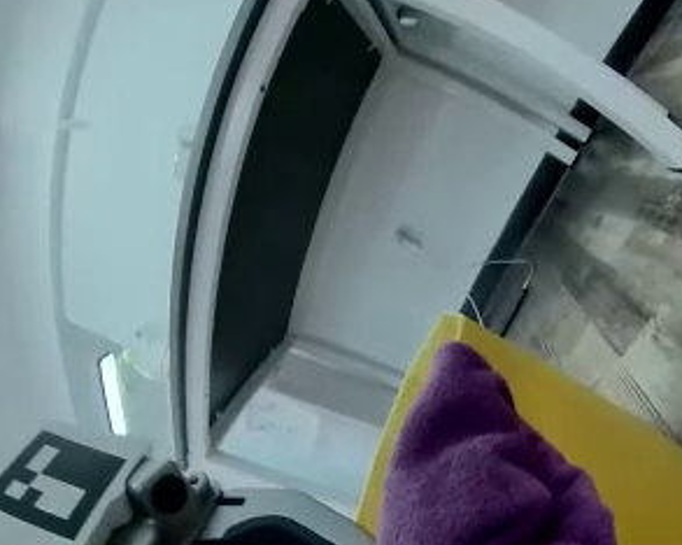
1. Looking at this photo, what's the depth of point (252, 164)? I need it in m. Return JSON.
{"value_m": 0.84}
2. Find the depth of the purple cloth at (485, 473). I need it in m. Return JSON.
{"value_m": 0.09}
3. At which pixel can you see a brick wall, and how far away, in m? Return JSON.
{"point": null, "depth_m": null}
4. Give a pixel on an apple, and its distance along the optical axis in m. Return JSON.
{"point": null, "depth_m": null}
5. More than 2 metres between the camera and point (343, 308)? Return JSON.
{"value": false}
